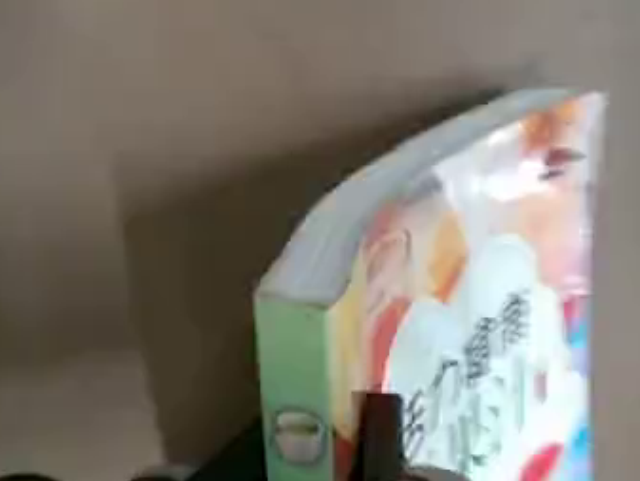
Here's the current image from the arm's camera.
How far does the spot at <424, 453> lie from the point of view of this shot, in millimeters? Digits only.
195
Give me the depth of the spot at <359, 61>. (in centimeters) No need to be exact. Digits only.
21
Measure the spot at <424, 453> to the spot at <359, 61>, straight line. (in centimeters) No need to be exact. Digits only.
11
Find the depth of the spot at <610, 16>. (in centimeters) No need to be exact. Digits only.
28
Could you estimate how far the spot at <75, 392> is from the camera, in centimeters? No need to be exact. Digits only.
17
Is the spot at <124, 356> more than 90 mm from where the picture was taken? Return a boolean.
True
